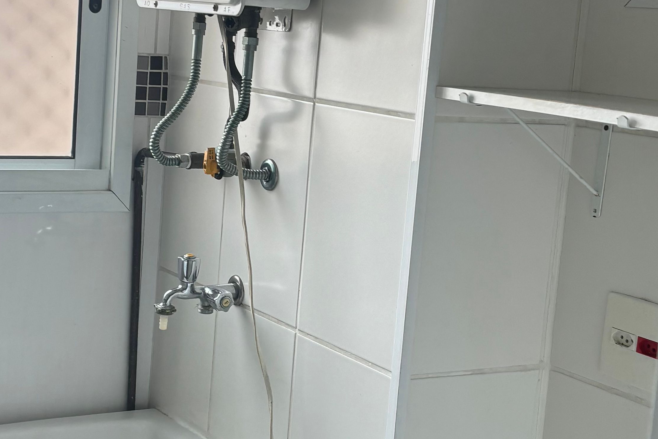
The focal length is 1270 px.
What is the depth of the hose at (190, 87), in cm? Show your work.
Endpoints: (196, 14), (177, 166)
True span ≈ 23.9 cm
Span in the image = √((196 - 177)² + (166 - 14)²) = 153 px
Depth = focal length · true span / span in the image = 1270 · 23.9 / 153 = 198.4 cm
